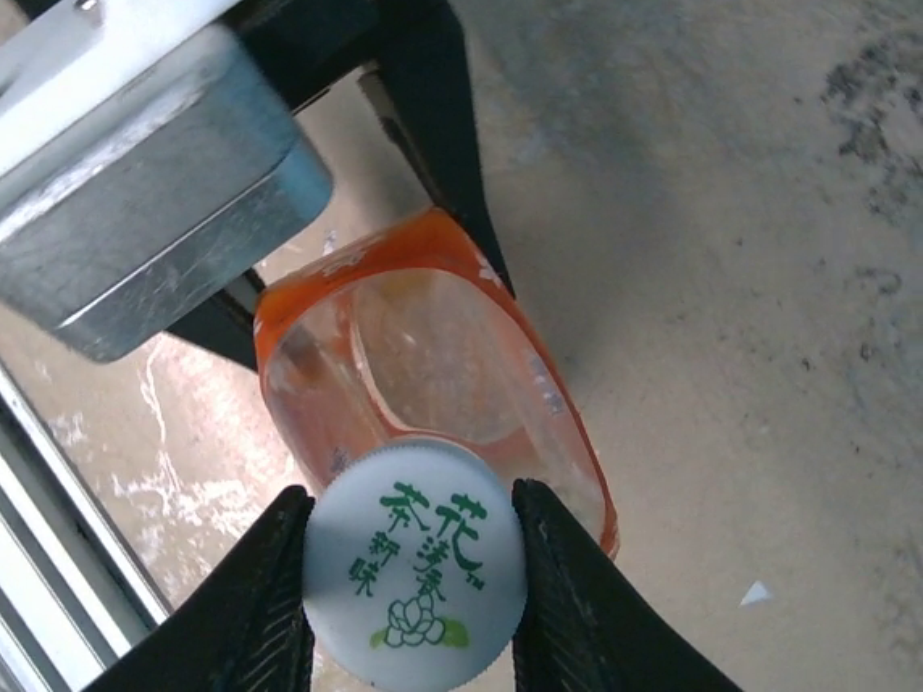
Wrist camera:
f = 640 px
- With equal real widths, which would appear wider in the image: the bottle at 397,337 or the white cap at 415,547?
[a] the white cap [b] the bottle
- [a] the white cap
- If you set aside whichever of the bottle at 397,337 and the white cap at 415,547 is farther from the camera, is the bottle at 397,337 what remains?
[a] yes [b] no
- [b] no
